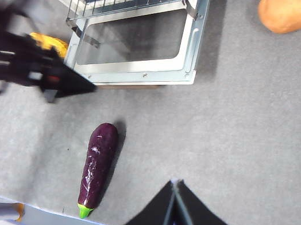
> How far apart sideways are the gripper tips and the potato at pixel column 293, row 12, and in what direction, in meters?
Right: 0.146 m.
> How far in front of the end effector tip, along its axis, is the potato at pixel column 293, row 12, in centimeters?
Approximately 24.4 cm.
